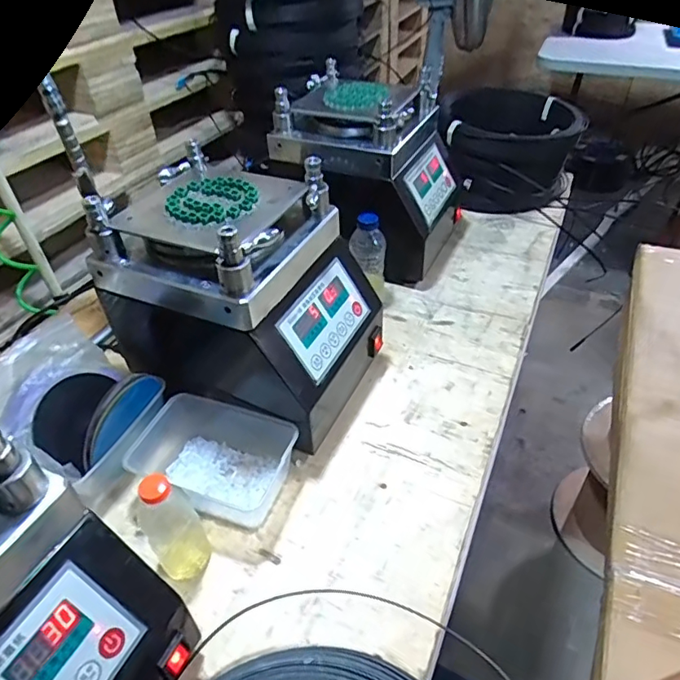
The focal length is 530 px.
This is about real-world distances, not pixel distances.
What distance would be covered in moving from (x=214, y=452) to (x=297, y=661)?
10.97 inches

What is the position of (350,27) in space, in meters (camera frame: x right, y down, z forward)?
(0.021, -0.636, 1.071)

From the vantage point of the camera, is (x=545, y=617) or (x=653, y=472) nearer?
(x=653, y=472)

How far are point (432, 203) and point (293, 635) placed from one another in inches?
26.18

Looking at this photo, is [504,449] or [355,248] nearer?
[355,248]

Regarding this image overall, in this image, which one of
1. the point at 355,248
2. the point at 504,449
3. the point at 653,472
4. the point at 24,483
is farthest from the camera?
the point at 504,449

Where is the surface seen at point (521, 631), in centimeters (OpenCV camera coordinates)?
(44.1, 70.9, 128.0)

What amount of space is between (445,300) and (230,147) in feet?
2.594

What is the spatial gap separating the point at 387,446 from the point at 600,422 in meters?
0.801

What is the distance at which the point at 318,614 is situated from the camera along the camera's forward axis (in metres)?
0.518

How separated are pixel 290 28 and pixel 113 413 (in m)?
0.803

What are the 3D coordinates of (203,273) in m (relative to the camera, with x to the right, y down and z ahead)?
(-0.148, -0.072, 0.571)

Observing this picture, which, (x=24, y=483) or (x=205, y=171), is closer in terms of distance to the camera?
(x=24, y=483)

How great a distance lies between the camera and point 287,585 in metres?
0.547

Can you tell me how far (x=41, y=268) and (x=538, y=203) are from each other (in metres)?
0.932

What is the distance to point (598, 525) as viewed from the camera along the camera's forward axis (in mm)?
1439

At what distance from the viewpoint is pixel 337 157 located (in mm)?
1022

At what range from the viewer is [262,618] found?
0.527m

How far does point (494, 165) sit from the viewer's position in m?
1.035

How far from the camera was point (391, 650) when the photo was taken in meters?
0.500

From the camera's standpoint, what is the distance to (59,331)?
64.0 cm

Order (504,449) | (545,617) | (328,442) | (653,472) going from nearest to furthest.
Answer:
(328,442) < (653,472) < (545,617) < (504,449)

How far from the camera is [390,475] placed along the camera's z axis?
0.640 metres
